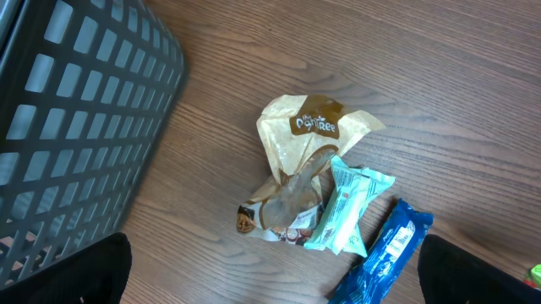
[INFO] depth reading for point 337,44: 37.6 cm
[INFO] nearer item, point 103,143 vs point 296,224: point 103,143
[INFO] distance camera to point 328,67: 37.8 cm
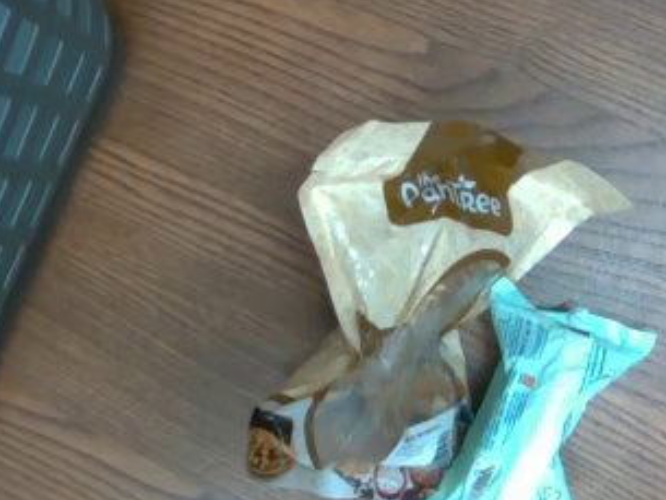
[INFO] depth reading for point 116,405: 41.6 cm
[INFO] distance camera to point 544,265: 37.5 cm
